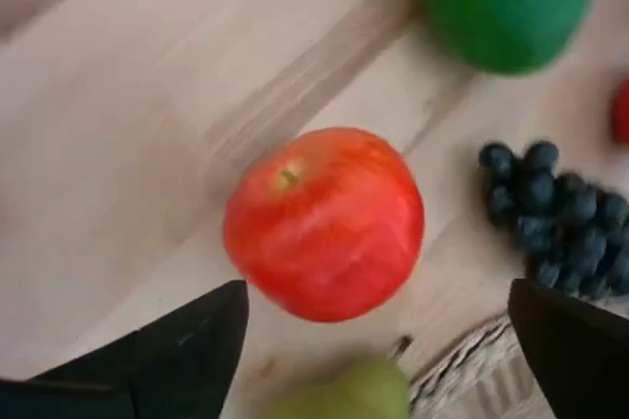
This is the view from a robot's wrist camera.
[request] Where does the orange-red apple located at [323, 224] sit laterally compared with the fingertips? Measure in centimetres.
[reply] My estimate is 1.6 centimetres left.
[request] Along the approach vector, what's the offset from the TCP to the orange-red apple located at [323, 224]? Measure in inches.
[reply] Looks like 0.8 inches.
